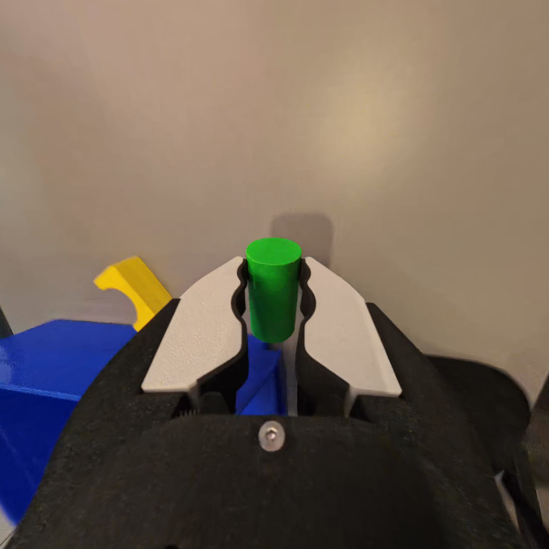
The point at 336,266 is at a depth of 18.9 cm.
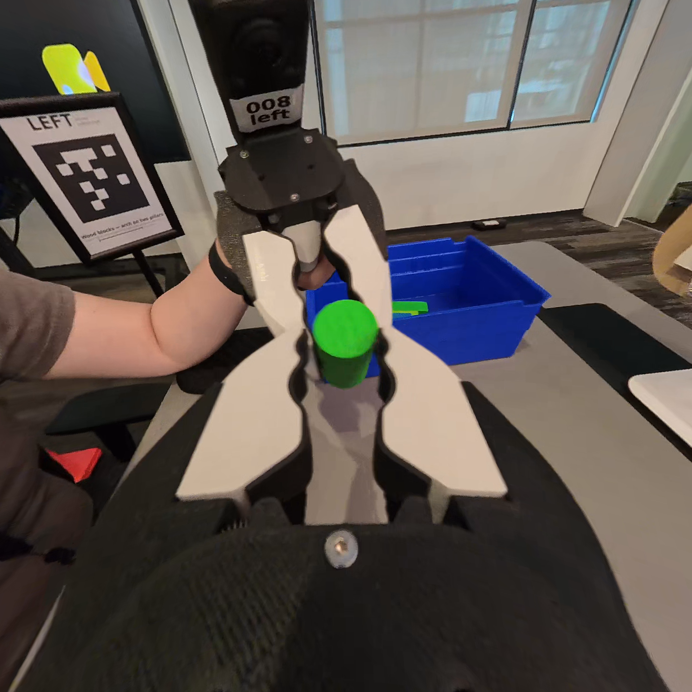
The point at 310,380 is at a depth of 40.7 cm.
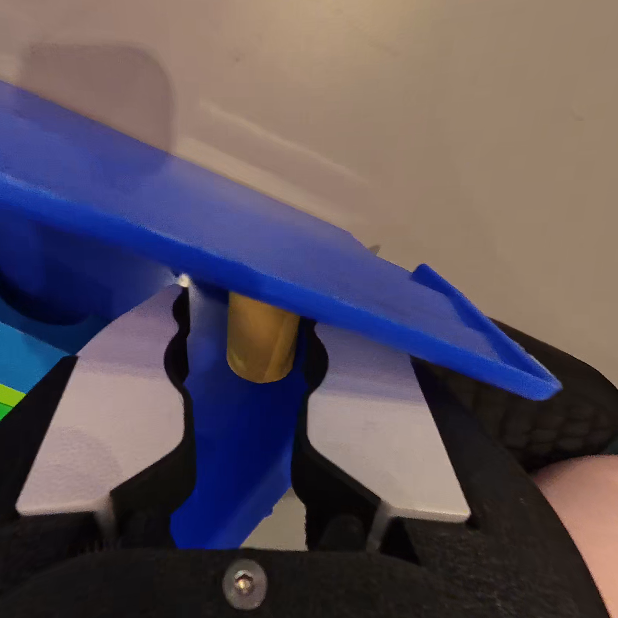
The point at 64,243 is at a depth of 13.9 cm.
